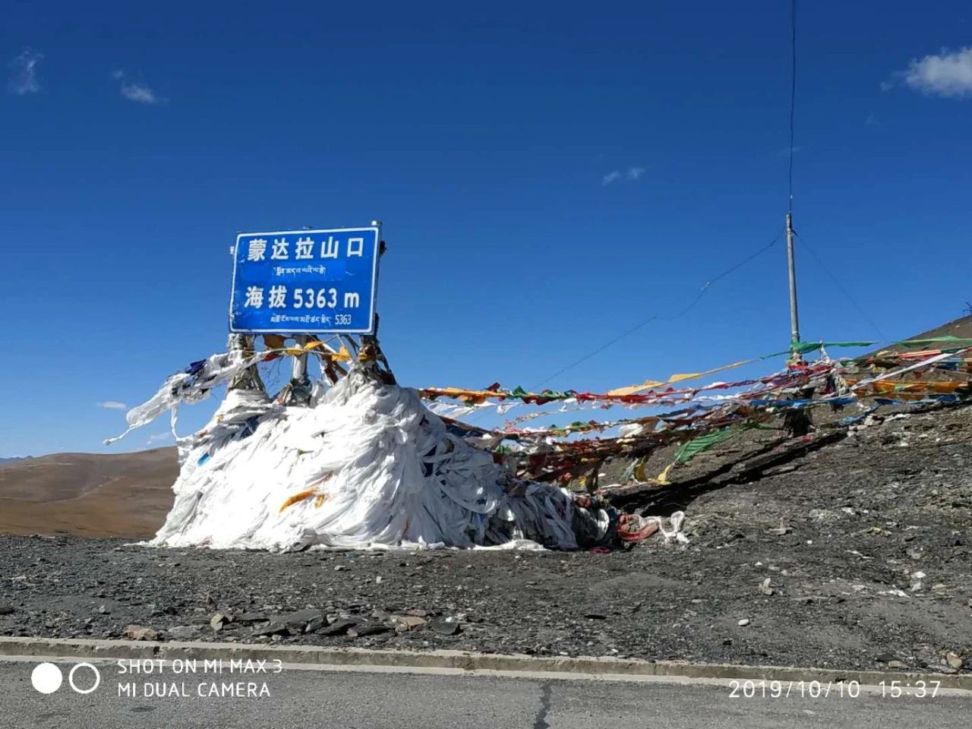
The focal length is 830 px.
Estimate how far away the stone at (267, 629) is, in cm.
668.0
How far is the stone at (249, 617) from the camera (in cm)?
702.7
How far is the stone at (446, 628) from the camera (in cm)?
680.9
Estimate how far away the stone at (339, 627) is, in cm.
673.0
